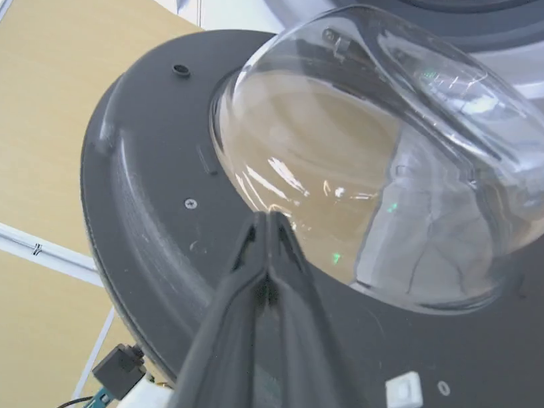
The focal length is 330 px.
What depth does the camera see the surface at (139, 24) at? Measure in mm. around 1041 mm
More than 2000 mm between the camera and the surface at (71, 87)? no
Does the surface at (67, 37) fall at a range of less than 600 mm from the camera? no
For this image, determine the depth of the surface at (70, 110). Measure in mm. around 988 mm
